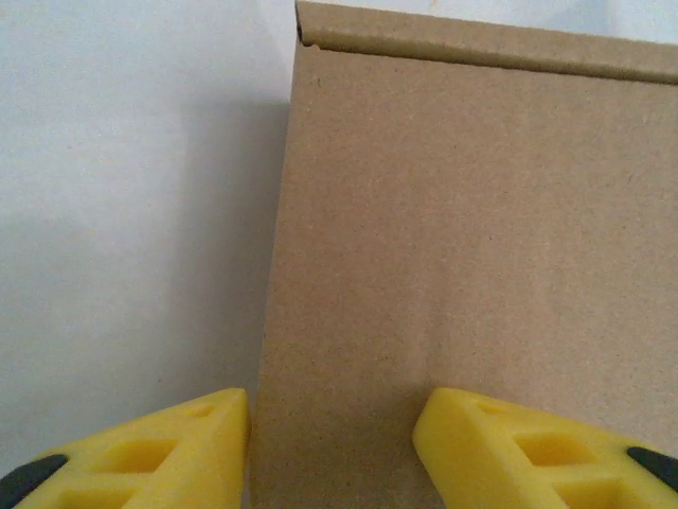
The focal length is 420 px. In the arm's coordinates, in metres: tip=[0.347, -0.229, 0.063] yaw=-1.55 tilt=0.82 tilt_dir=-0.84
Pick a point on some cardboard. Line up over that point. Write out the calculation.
Cardboard: pixel (477, 235)
Going straight down, the gripper lands at: (346, 409)
Gap right in the image ≈ 0.020 m
Gap up in the image ≈ 0.039 m
Image right, in the arm's axes = (cos(yaw), sin(yaw)) = (cos(-1.55), sin(-1.55)) = (0.021, -1.000)
Image up, in the arm's axes = (-sin(yaw), cos(yaw)) = (1.000, 0.021)
Move = gap right × image right + gap up × image up = 0.020 × (0.021, -1.000) + 0.039 × (1.000, 0.021) = (0.039, -0.019) m
New position = tip + move = (0.347, -0.229) + (0.039, -0.019) = (0.386, -0.248) m
Length of the move = √(0.039² + (-0.019)²) = 0.043 m
Lined up before moving (within 0.02 m)? 0.043 ≥ 0.02, so no
